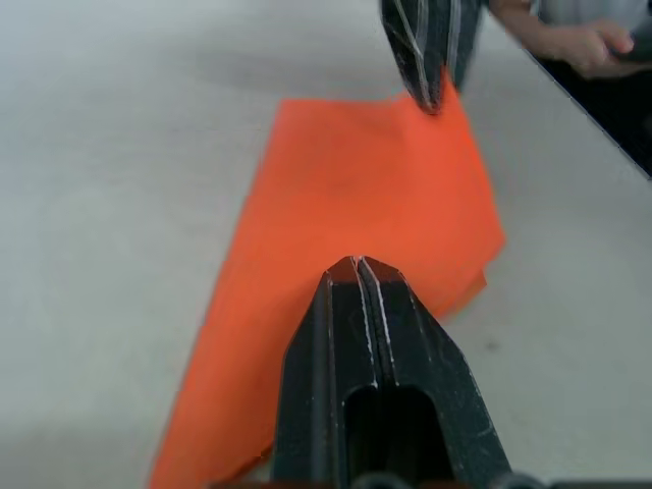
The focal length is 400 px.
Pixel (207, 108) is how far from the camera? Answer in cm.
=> 14.3cm
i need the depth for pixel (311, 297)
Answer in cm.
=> 9.6cm
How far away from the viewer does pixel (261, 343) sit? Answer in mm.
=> 87mm
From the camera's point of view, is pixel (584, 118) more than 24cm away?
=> no
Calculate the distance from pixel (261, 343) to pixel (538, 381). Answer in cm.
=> 6.1cm
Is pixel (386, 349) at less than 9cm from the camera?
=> yes
